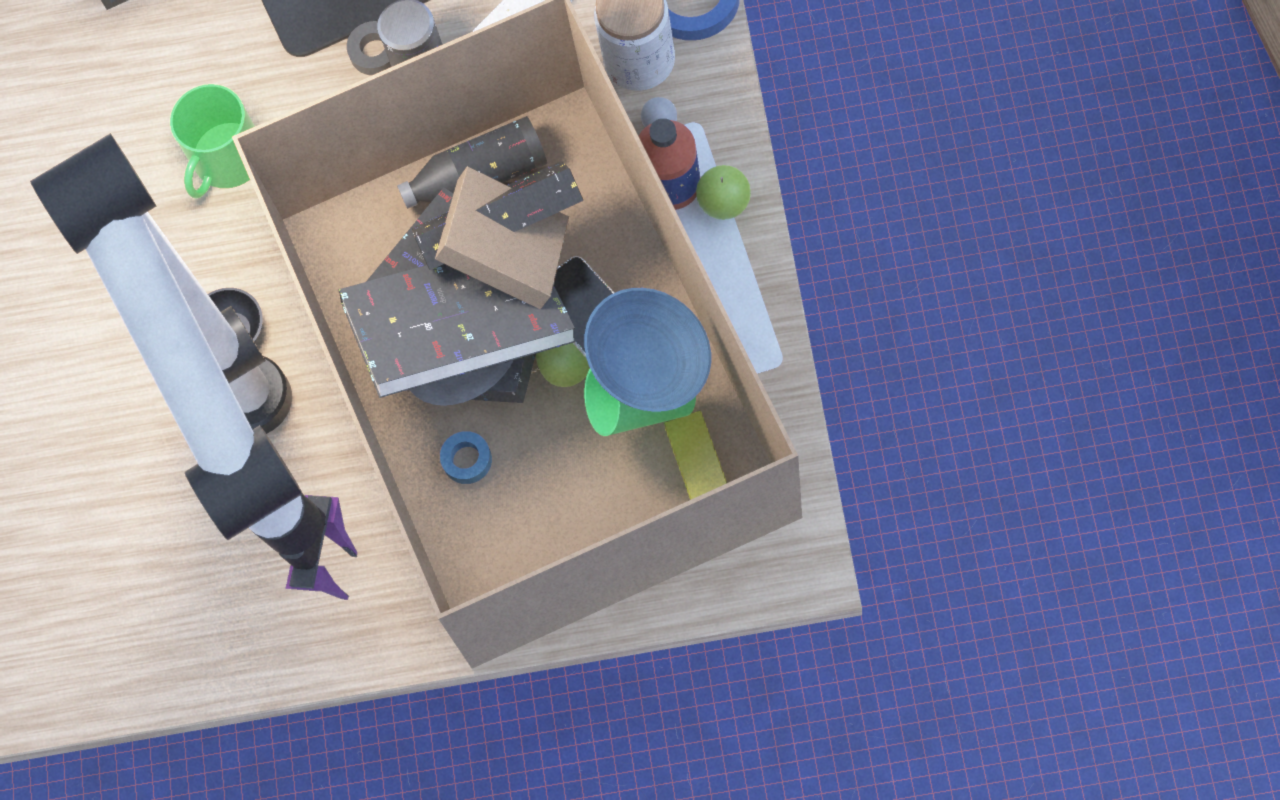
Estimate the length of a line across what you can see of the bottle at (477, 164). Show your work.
Physical size ~ 17.1 cm
Edge pixels: (402, 196), (538, 139)
Size in the image = sqrt((538 - 402)**2 + (196 - 139)**2) = 147 px
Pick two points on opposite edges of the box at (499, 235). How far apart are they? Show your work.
Physical size ~ 13.2 cm
Edge pixels: (449, 212), (557, 263)
Size in the image = sqrt((557 - 449)**2 + (263 - 212)**2) = 119 px
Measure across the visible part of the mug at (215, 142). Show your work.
Physical size ~ 12.3 cm
Edge pixels: (202, 85), (226, 187)
Size in the image = sqrt((226 - 202)**2 + (187 - 85)**2) = 105 px
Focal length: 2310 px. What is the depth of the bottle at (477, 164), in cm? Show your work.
Depth = focal length * physical size / size in the image = 2310 * 17.1 / 147 = 268.7 cm
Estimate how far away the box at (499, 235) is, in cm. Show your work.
Depth = focal length * physical size / size in the image = 2310 * 13.2 / 119 = 256.2 cm
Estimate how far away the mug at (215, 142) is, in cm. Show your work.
Depth = focal length * physical size / size in the image = 2310 * 12.3 / 105 = 270.6 cm
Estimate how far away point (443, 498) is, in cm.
259.4
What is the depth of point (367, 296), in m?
2.54
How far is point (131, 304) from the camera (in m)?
1.92
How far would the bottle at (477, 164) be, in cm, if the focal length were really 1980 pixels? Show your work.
Depth = focal length * physical size / size in the image = 1980 * 17.1 / 147 = 230.3 cm
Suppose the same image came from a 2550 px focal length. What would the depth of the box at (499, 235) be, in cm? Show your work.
Depth = focal length * physical size / size in the image = 2550 * 13.2 / 119 = 282.9 cm
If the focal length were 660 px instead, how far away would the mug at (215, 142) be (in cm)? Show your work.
Depth = focal length * physical size / size in the image = 660 * 12.3 / 105 = 77.3 cm
